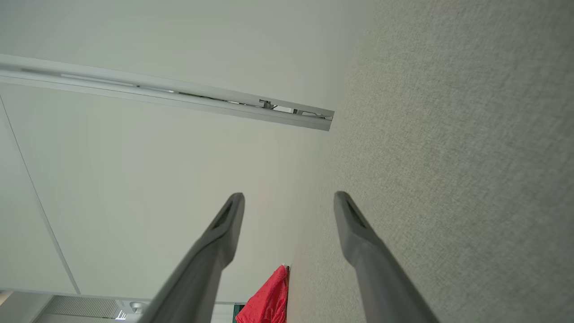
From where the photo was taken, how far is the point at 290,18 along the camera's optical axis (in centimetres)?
58.8

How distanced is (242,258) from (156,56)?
2.728 feet

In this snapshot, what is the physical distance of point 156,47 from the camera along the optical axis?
23.42 inches

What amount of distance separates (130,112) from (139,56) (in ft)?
0.549

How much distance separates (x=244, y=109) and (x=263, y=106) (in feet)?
0.203

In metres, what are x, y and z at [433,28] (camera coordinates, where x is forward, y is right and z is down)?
(0.175, 0.120, -0.123)

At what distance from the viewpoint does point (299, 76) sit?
66.7 centimetres

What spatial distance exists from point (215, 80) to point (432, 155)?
64.7 cm

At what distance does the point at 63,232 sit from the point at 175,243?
1.419ft

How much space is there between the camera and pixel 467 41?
143mm

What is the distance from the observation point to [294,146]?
30.12 inches

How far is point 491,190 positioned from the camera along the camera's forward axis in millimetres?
121

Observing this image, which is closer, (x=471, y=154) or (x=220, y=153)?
(x=471, y=154)

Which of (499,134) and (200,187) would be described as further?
(200,187)

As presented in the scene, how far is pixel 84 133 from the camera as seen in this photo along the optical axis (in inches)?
26.88

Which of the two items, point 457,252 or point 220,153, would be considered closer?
point 457,252

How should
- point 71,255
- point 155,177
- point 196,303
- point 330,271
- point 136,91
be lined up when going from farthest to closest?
point 71,255 → point 155,177 → point 136,91 → point 330,271 → point 196,303

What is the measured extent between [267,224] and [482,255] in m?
0.844

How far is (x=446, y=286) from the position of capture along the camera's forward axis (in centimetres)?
13.9

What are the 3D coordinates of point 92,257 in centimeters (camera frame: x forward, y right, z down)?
(92.9, -84.3, 33.9)

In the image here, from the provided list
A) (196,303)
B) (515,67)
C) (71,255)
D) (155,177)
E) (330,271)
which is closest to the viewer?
(196,303)

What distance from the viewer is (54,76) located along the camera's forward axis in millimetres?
600

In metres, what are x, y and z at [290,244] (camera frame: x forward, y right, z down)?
(0.991, 0.015, 0.293)
